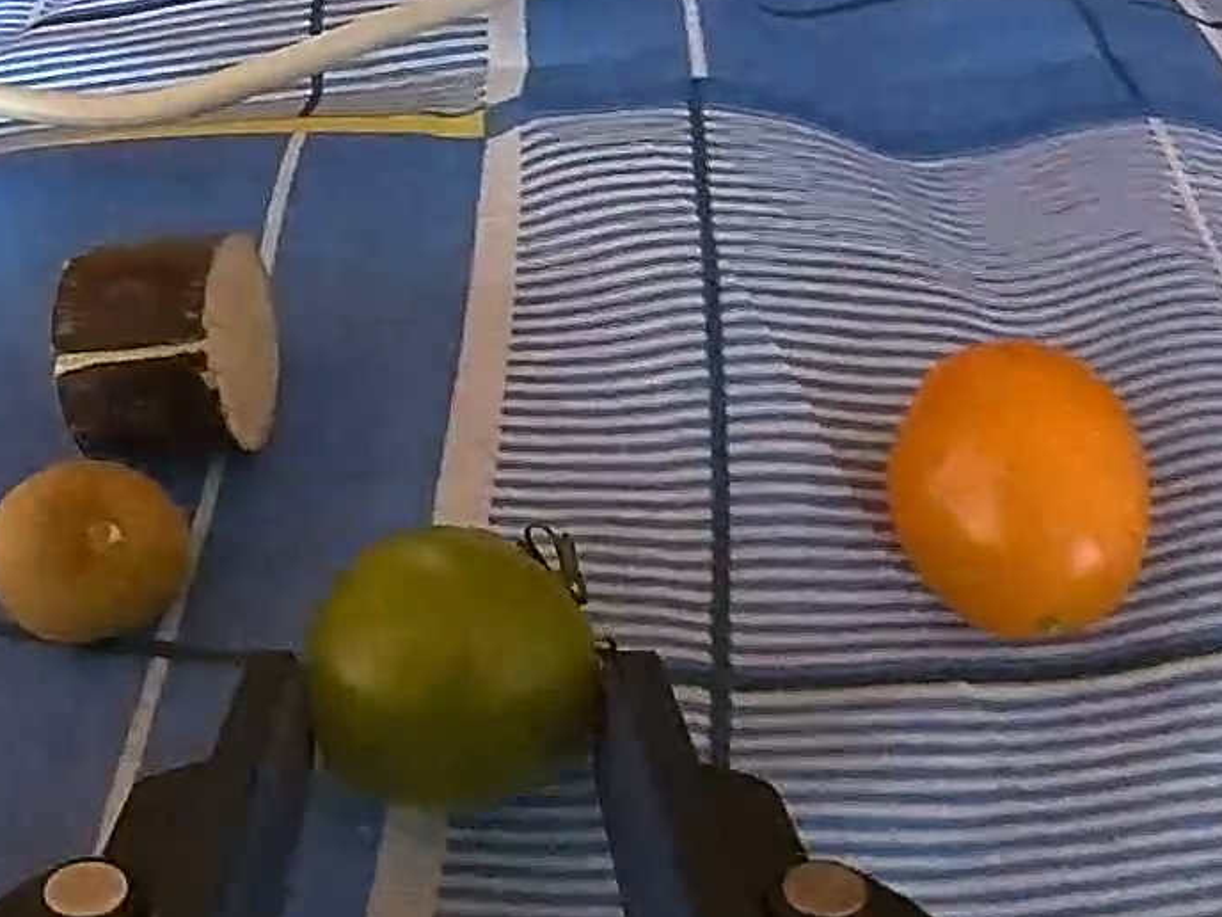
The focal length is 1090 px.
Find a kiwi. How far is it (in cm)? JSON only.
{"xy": [84, 548], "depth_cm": 13.8}
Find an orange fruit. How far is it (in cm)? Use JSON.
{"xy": [1011, 461], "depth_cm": 11.8}
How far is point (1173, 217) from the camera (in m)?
0.17
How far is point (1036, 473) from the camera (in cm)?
11.7
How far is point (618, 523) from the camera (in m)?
0.15
